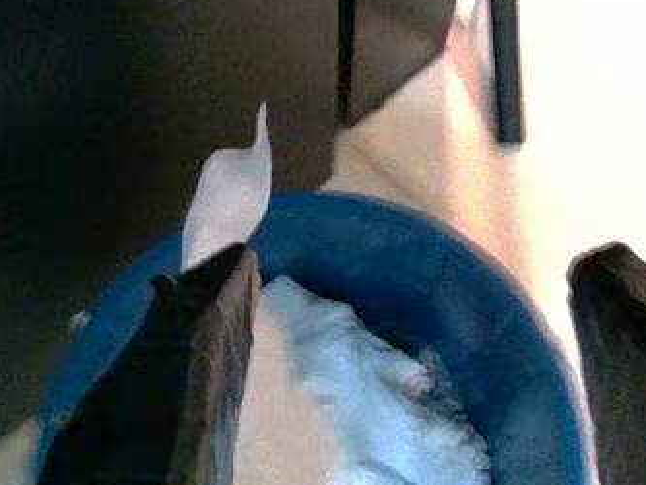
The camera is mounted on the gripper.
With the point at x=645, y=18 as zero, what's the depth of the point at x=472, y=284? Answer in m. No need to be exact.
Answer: -0.35 meters
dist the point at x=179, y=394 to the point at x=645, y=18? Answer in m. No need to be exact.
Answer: 0.84 meters
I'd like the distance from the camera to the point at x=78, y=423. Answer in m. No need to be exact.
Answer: 0.07 meters
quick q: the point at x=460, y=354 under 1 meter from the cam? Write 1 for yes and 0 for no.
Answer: 1
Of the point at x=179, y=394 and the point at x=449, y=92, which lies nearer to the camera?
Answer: the point at x=179, y=394
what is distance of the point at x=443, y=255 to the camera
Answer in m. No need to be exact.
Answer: 0.45 meters
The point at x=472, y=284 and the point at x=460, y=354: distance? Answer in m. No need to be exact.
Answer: 0.09 meters
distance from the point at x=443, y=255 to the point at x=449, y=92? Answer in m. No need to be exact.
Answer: 0.37 meters
